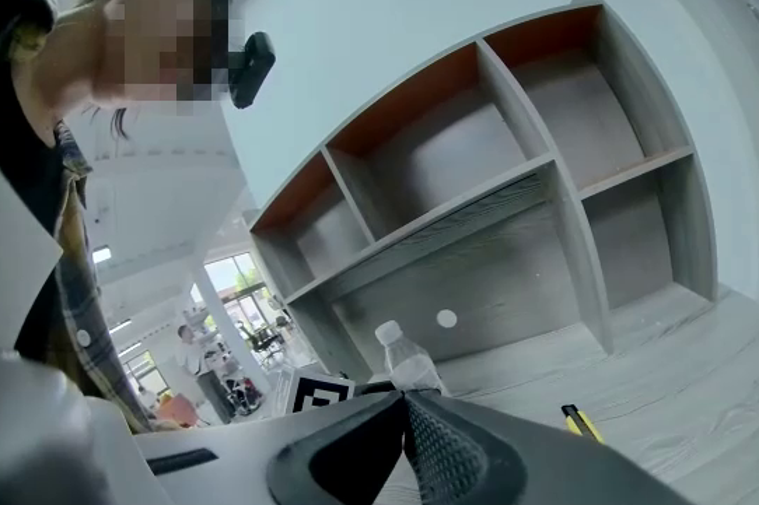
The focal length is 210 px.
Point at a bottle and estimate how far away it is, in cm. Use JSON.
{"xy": [411, 368], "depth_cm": 27.4}
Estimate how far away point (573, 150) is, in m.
0.297
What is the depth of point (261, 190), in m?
0.562
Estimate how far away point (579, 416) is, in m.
0.208
